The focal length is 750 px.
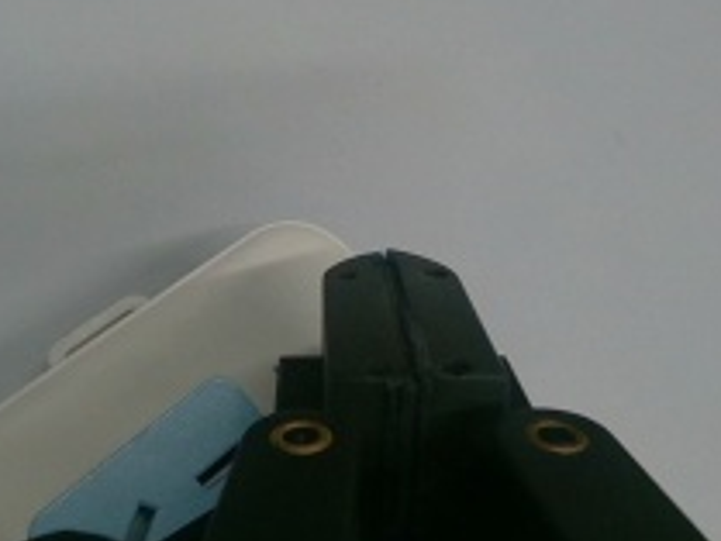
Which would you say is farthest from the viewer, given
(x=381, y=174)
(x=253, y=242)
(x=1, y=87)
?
(x=381, y=174)

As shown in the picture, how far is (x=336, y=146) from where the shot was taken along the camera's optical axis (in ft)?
0.56

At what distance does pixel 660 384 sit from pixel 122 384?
0.12 metres

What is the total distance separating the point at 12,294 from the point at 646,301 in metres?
0.14

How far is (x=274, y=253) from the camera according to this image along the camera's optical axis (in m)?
0.12

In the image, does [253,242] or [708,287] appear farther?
[708,287]

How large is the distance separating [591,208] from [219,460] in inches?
4.91

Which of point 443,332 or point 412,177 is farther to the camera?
point 412,177

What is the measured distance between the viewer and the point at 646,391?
17.2cm

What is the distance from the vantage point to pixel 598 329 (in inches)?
6.90

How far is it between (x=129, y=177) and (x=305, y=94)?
1.88 inches

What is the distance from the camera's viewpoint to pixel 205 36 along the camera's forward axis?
17.2 cm

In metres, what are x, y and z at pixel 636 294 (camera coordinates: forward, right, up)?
(0.184, 0.066, -0.006)

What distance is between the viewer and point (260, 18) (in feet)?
0.59

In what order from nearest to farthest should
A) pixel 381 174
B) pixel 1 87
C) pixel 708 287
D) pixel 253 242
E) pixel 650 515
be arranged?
pixel 650 515, pixel 253 242, pixel 1 87, pixel 381 174, pixel 708 287

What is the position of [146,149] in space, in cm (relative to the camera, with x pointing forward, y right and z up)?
(15.4, -4.5, 2.5)

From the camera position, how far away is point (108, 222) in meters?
0.14

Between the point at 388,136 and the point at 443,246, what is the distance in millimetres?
30

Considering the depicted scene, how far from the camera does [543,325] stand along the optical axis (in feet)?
0.56

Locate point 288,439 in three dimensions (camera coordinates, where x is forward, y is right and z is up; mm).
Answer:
(74, -7, -17)

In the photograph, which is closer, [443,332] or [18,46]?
[443,332]

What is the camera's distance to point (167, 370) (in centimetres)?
10.5

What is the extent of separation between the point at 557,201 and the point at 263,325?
0.332 ft
